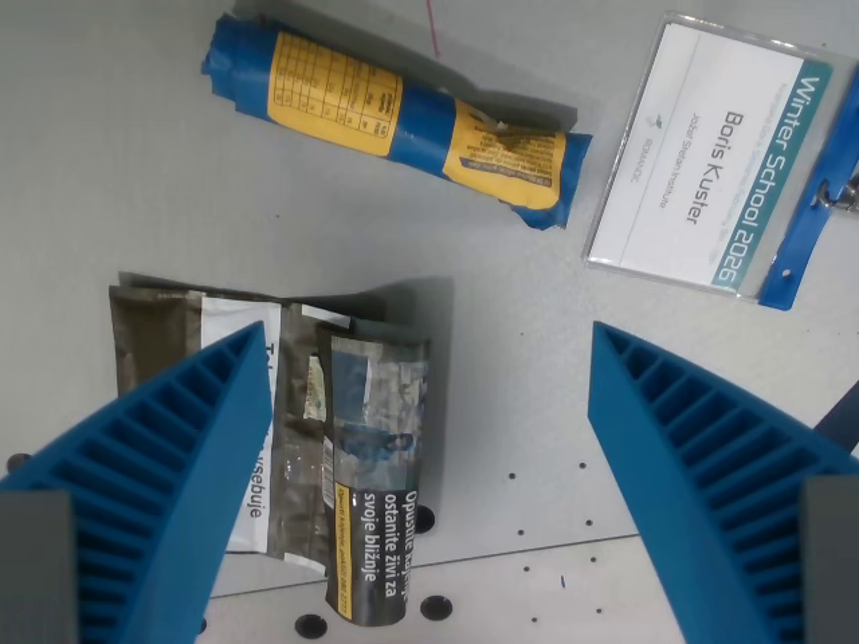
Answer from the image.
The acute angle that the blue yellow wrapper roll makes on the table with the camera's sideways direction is 19°.
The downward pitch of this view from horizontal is 66°.
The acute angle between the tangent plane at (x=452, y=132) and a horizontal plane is 19°.
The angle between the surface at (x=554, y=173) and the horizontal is 34°.
